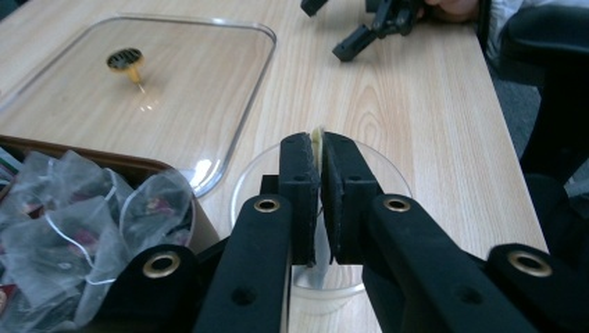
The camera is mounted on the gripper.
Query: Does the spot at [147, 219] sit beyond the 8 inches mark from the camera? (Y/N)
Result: N.
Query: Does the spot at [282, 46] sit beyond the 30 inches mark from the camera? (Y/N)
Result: N.
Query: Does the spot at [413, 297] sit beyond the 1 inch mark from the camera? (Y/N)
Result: Y.
